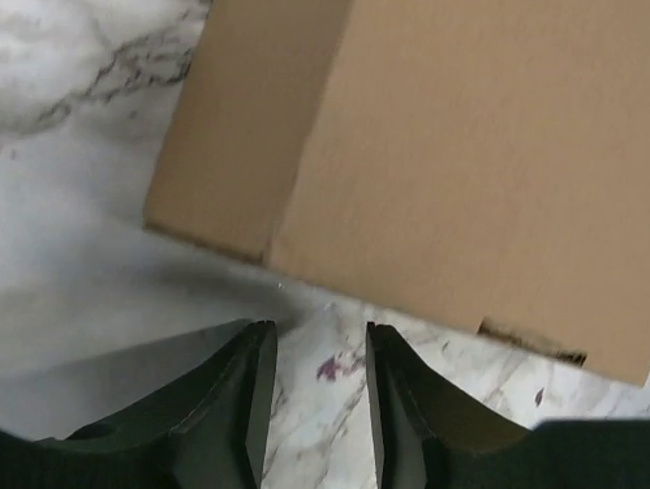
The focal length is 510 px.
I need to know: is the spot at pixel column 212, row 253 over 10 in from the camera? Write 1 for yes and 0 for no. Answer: 0
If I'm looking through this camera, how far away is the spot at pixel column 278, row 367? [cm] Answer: Somewhere near 15.9 cm.
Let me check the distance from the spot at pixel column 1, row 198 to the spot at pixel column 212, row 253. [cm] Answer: Around 5.0 cm, point to point.
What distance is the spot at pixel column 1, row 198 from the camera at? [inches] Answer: The camera is 4.3 in from the spot at pixel column 1, row 198.
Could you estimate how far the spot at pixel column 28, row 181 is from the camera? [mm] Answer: It's 112 mm away.
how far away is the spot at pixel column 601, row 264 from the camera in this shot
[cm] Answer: Close to 14.6 cm.
